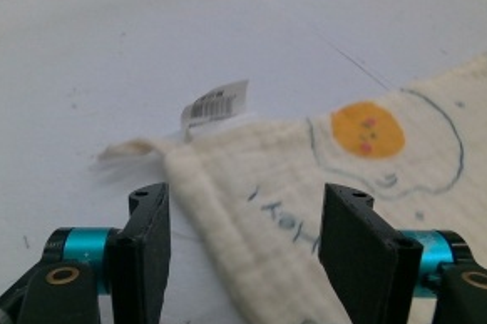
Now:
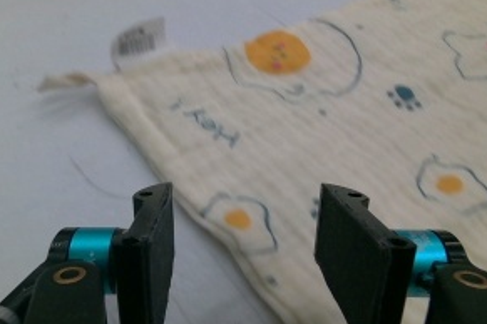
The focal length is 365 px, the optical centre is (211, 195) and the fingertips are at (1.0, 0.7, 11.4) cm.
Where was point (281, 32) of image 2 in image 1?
[371, 104]
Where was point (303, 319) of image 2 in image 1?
out of view
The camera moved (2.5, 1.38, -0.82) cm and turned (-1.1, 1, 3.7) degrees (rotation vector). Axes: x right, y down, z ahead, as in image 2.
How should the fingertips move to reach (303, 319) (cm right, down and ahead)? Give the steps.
In image 1: out of view, so can't triangulate
Depth ~ 12.0 cm
Right of the camera = (x - centre x) * depth / focal length = (303 - 211) * 12.0 / 365 = 3.0 cm
Down from the camera = (y - centre y) * depth / focal length = (319 - 195) * 12.0 / 365 = 4.1 cm
Offset = (right, down, depth) - fingertips = (3.0, 4.1, 12.0) - (1.0, 0.7, 11.4) = (2.0, 3.4, 0.6) cm
Between the fingers? no
